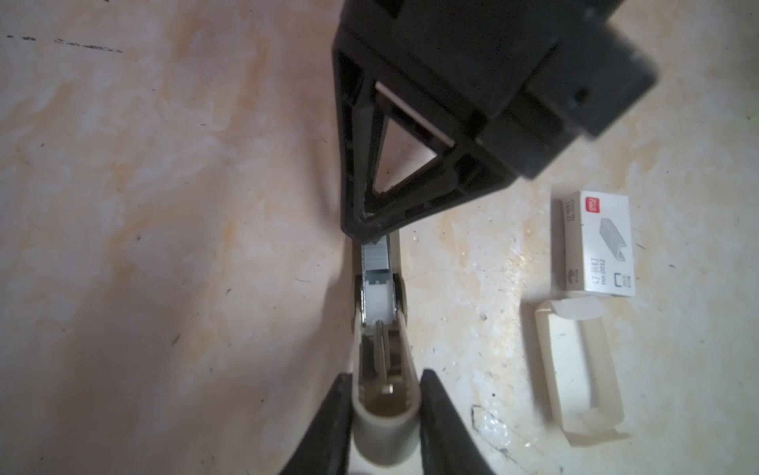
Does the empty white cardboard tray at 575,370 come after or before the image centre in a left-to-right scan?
After.

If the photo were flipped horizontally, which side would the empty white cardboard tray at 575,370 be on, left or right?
Left.

